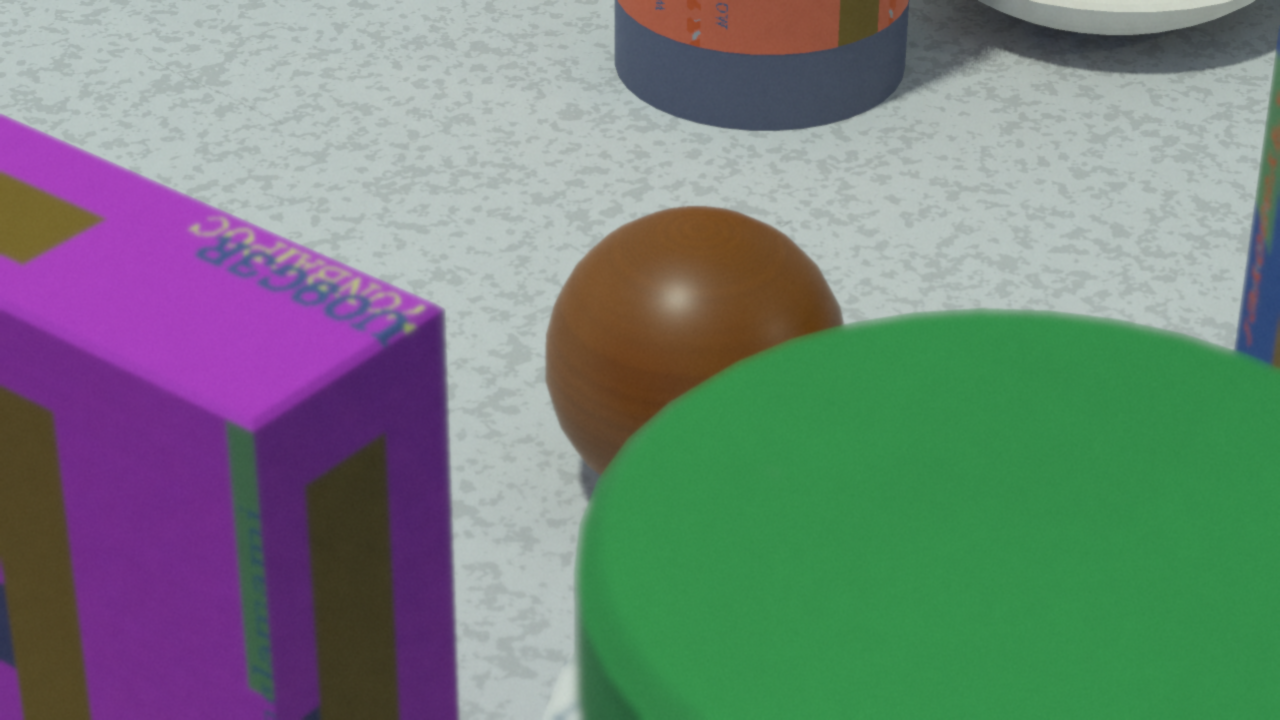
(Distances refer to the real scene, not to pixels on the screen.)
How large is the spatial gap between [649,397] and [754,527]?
0.191 meters

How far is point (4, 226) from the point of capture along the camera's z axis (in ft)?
1.043

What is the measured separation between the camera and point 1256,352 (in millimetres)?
329

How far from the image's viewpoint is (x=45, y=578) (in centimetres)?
32.4

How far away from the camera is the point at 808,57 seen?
510 mm

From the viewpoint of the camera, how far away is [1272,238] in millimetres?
322

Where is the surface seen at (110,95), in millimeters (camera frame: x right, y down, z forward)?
(-94, -47, 526)

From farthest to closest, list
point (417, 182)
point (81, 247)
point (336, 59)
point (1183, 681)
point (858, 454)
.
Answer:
1. point (336, 59)
2. point (417, 182)
3. point (81, 247)
4. point (858, 454)
5. point (1183, 681)

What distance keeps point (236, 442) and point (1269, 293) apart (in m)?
0.114

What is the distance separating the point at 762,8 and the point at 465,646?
0.152 metres

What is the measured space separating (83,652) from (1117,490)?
0.151 m

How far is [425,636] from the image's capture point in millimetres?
325

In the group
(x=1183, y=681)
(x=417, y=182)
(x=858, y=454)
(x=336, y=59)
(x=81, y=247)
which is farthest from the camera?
(x=336, y=59)

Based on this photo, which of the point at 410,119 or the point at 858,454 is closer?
the point at 858,454

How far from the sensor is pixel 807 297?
40.4cm

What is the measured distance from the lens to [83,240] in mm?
316

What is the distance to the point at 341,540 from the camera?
30.6cm

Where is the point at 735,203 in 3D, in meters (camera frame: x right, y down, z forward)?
(0.016, -0.026, 0.496)

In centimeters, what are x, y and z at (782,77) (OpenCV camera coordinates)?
(2.5, -4.9, 51.1)

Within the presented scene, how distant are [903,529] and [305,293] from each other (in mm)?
116

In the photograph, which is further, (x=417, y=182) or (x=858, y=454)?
(x=417, y=182)

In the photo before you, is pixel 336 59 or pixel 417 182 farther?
pixel 336 59
